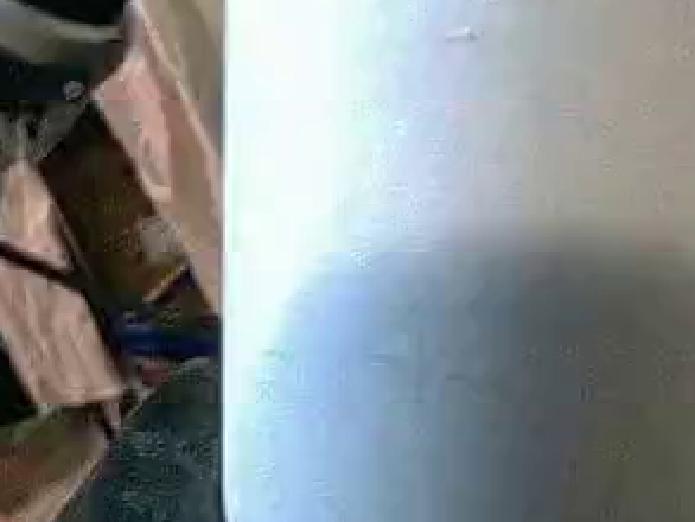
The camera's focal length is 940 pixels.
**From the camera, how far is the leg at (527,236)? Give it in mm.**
62 mm

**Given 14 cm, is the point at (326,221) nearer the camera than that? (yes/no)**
yes

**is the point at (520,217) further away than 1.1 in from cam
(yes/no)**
yes

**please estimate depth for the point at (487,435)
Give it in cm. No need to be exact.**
6 cm

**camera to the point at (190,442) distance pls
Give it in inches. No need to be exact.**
3 in

